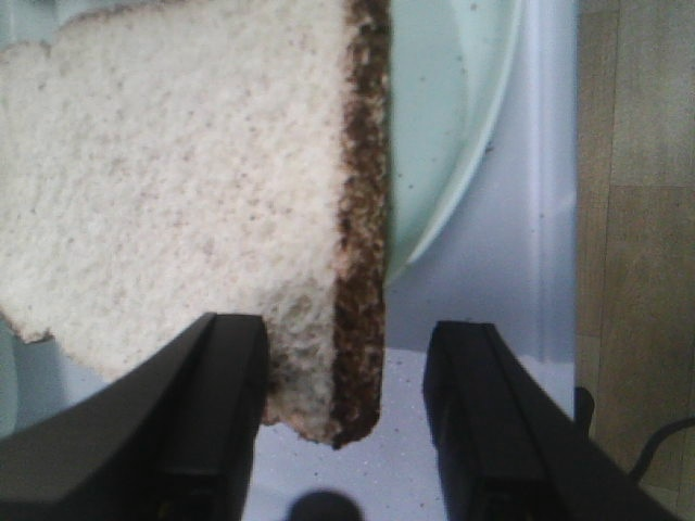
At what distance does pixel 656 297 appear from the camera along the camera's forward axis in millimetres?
828

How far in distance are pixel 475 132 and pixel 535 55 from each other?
0.070 ft

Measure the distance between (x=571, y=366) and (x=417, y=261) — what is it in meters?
0.04

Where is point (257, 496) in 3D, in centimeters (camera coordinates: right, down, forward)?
(-3.2, 9.3, 19.2)

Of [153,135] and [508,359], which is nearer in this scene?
[508,359]

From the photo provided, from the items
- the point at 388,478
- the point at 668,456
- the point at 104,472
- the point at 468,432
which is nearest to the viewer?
the point at 104,472

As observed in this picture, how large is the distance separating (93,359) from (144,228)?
42 millimetres

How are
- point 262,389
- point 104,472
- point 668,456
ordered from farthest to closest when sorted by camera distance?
point 668,456
point 262,389
point 104,472

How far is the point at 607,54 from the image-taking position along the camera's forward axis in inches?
31.16

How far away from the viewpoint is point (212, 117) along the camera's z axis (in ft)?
0.42

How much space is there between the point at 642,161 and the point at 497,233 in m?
0.79

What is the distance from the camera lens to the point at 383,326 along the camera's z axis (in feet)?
0.39

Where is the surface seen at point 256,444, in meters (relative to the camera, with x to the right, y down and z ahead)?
(-0.032, 0.072, 0.186)

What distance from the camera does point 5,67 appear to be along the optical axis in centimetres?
16.0

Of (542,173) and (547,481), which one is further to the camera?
(542,173)

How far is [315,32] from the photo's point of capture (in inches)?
4.52

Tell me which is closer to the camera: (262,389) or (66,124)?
(262,389)

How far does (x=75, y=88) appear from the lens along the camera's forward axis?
15.0cm

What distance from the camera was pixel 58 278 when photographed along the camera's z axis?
15.7cm

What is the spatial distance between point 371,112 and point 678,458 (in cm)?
99.7

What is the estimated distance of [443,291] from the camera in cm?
13.9

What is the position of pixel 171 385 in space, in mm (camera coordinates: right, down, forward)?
(-28, 24, 84)

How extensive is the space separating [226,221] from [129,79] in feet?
0.16
